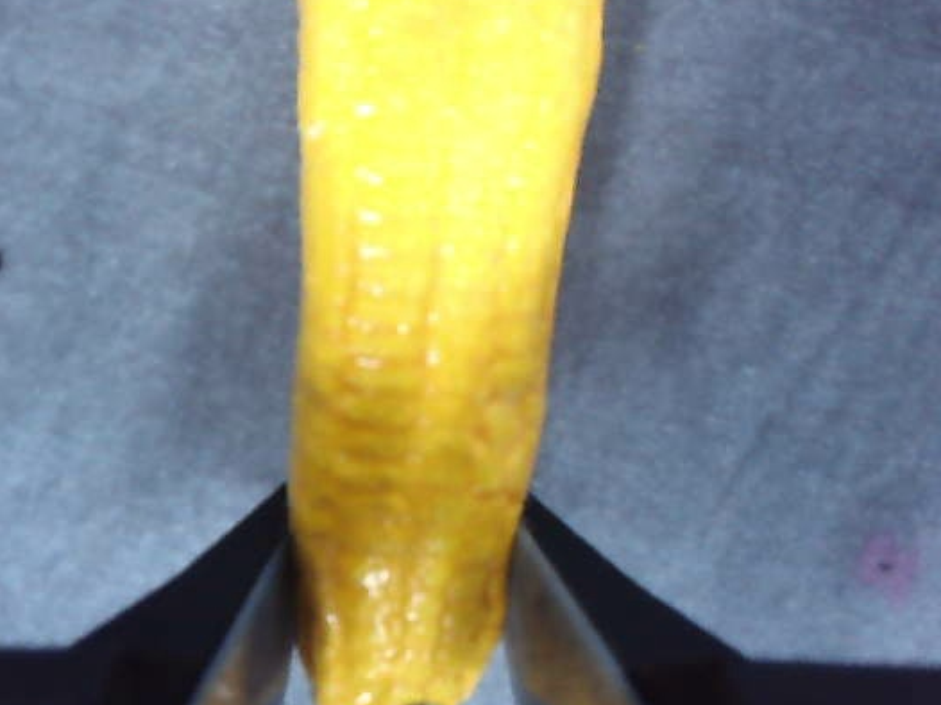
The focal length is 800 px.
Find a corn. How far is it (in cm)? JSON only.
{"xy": [433, 280], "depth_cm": 9.7}
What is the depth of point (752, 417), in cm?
13.8
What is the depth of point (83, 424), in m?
0.142
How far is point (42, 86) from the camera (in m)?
0.136
